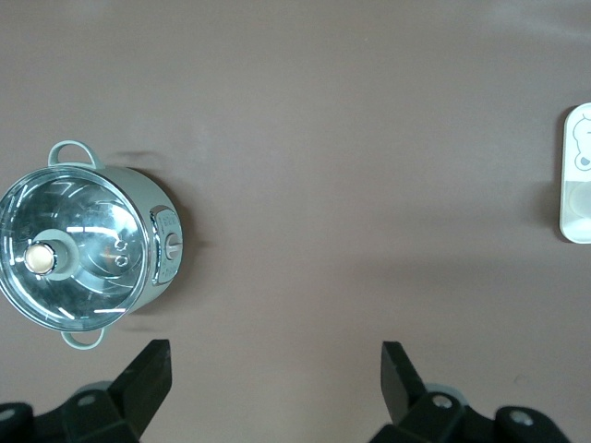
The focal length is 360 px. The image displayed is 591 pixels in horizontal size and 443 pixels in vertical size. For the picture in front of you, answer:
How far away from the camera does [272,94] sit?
1.942 feet

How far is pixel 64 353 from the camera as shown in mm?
672

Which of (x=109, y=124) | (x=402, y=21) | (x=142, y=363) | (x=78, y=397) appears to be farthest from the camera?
(x=109, y=124)

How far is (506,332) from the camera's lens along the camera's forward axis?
24.03 inches

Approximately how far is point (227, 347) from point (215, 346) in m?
0.022

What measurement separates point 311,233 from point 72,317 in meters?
0.391

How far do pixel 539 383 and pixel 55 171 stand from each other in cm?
84.2

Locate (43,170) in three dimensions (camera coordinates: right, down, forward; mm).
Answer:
(-351, -76, 489)

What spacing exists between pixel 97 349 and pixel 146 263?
291 millimetres

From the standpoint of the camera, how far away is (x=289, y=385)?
648 millimetres

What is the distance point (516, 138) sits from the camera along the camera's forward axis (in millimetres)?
574

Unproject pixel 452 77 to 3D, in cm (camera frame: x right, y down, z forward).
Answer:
(24.7, -23.8, 57.0)

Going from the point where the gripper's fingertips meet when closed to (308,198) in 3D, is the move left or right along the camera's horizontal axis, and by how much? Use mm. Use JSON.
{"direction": "right", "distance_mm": 28}

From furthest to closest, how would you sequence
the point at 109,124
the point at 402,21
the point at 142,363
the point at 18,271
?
1. the point at 109,124
2. the point at 402,21
3. the point at 18,271
4. the point at 142,363

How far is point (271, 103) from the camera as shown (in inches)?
23.38

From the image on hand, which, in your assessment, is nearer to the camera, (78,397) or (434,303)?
(78,397)

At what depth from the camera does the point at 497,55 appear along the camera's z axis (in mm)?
562

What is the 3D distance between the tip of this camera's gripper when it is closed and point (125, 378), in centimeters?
6.7

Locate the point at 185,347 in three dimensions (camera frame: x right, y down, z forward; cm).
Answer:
(-20.8, 22.4, 65.4)

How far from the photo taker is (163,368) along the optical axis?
0.475 feet

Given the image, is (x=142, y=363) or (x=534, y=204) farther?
(x=534, y=204)

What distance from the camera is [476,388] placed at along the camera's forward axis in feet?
2.050

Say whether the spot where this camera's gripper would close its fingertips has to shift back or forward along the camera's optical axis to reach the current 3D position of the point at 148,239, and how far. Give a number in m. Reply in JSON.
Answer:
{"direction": "forward", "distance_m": 0.333}

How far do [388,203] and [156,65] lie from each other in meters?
0.454

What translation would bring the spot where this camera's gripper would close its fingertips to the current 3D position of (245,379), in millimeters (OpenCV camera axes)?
(-87, 221, 489)

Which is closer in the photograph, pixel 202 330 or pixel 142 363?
pixel 142 363

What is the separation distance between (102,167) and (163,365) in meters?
0.462
